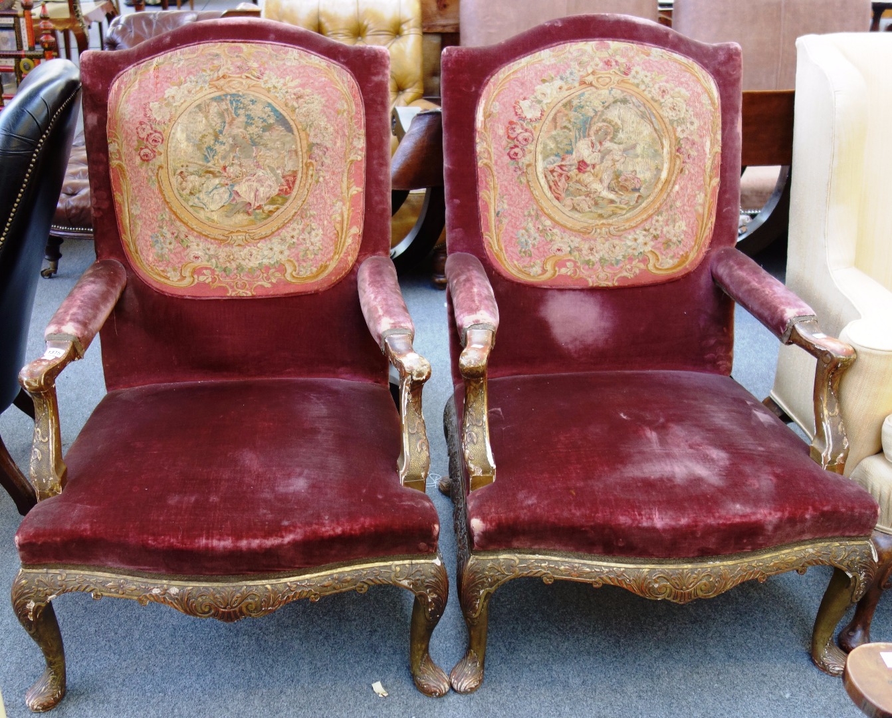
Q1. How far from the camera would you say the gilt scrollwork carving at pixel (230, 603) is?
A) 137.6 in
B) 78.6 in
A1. B

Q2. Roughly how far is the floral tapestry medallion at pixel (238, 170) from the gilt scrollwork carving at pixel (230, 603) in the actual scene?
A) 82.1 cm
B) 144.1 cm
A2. A

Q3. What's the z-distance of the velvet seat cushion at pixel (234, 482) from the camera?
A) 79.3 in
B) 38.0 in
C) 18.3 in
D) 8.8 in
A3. A

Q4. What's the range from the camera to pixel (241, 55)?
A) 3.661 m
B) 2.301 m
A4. B

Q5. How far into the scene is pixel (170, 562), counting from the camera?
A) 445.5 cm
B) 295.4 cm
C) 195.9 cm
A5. C

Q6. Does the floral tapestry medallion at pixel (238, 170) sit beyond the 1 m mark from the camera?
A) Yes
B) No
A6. A

